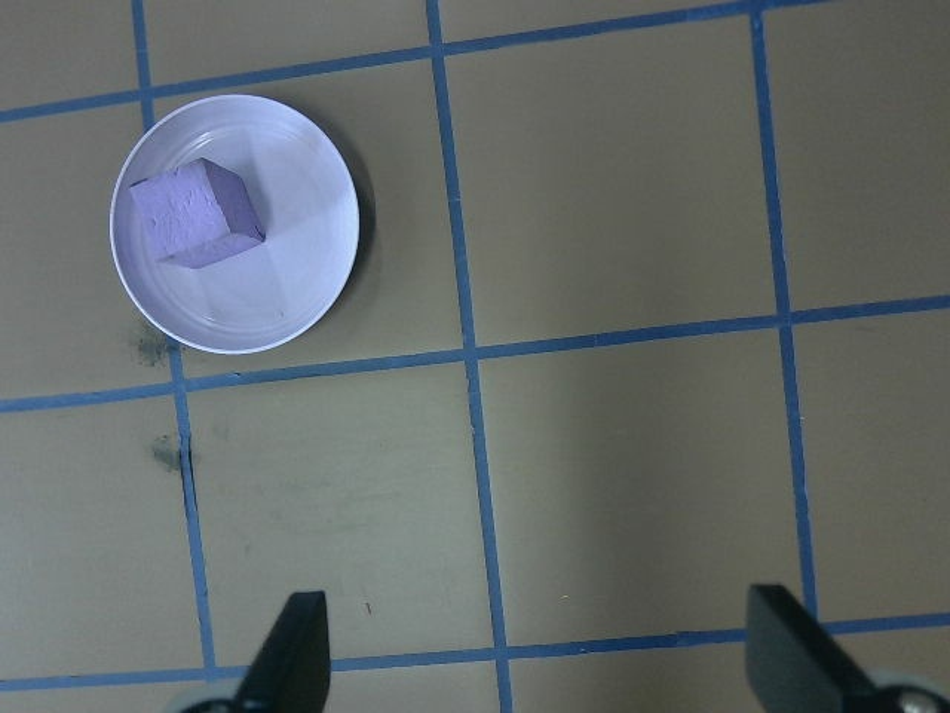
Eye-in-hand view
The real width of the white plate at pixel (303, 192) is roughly 196 millimetres.
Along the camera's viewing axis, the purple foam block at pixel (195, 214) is 491 millimetres out.
